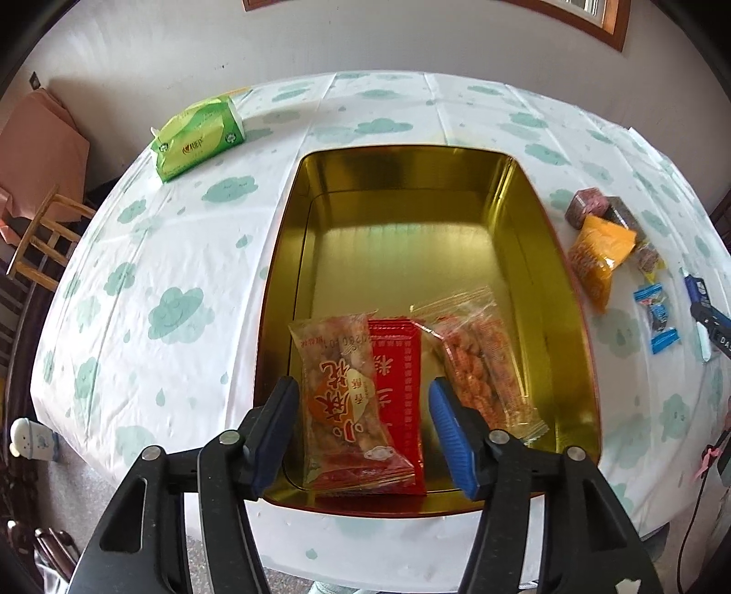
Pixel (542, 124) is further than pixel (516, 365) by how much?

around 148 mm

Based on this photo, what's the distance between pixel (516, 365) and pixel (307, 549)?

around 171 mm

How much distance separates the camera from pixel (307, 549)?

around 124 mm

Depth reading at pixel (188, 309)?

around 202 mm

